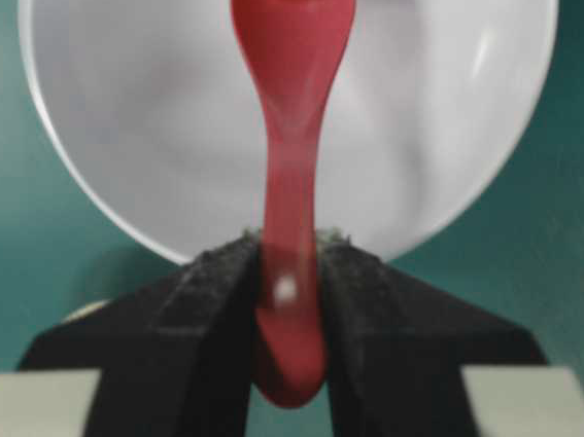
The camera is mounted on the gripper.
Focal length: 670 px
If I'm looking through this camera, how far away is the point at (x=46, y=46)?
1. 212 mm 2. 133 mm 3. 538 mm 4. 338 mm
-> 1. 212 mm
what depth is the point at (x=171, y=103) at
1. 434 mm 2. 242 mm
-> 2. 242 mm
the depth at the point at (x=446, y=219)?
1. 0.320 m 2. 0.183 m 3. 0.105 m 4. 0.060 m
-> 2. 0.183 m
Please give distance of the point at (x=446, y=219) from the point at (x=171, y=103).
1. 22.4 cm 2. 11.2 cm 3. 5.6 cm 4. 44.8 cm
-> 2. 11.2 cm
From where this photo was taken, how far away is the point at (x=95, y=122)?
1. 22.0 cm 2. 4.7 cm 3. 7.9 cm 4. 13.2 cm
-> 1. 22.0 cm
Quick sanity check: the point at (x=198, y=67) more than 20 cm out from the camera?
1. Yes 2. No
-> 1. Yes
